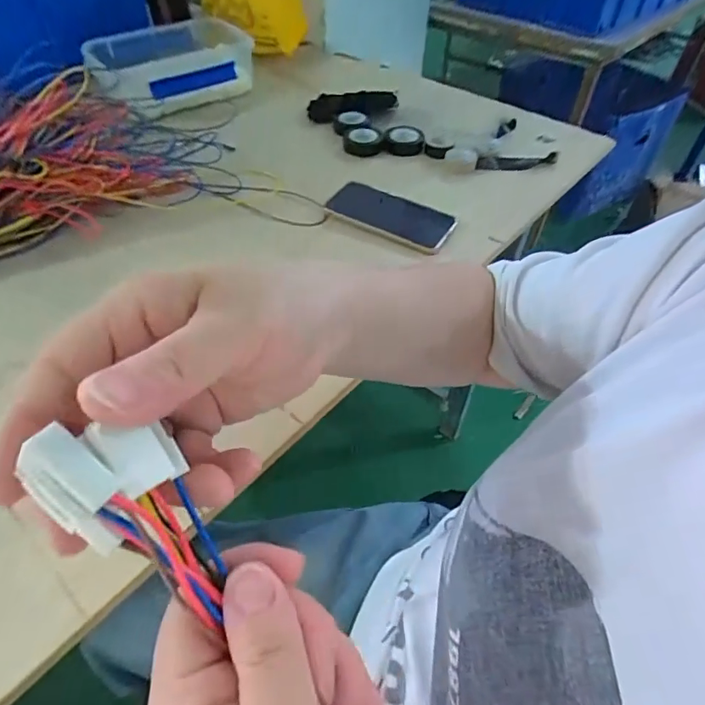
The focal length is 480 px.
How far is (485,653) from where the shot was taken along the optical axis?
0.666 feet

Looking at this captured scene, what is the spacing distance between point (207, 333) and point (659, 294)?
0.215 m

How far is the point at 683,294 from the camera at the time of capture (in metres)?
0.224

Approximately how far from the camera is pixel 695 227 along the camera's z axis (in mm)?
238

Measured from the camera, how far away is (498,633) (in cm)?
20.5

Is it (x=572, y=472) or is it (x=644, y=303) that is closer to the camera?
(x=572, y=472)

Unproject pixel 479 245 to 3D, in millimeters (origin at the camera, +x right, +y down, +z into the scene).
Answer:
(159, -133, 600)

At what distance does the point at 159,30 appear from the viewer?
888mm

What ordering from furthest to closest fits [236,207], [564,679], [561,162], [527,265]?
[561,162] > [236,207] > [527,265] > [564,679]

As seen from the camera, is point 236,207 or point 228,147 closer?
point 236,207

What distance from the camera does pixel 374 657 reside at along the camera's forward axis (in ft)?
1.089

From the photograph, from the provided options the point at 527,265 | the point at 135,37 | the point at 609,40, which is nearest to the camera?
the point at 527,265

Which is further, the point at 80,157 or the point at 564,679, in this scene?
the point at 80,157

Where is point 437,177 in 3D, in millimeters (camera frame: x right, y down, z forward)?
(124, -253, 696)

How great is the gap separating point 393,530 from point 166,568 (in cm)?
35.2

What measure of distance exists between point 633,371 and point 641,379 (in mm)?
10

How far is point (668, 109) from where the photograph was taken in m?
1.822

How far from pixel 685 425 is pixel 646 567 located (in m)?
0.057

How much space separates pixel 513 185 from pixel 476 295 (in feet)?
1.398

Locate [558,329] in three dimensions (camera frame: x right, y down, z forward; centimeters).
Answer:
(12.3, -1.4, 28.7)

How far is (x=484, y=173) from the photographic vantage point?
69.7 centimetres

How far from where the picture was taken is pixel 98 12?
84.1cm

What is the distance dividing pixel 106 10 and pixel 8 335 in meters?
0.692
